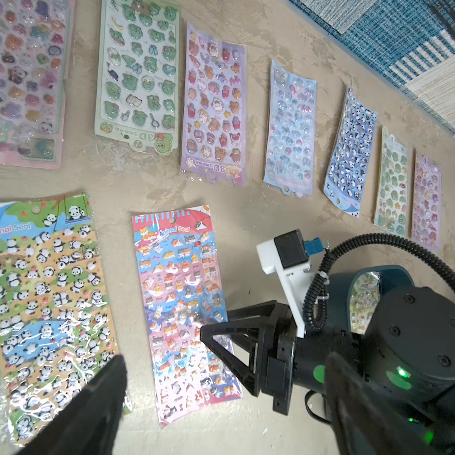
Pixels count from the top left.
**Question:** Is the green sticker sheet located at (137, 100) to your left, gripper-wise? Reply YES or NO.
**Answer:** YES

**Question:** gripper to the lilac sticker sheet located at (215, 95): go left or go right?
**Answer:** left

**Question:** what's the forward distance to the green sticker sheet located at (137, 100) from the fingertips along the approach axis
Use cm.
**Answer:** ~27.4 cm

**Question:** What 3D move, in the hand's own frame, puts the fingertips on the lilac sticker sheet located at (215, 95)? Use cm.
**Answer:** left: 1.7 cm, up: 7.3 cm, forward: 33.2 cm

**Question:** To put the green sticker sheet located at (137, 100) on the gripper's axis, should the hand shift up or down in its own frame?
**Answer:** up

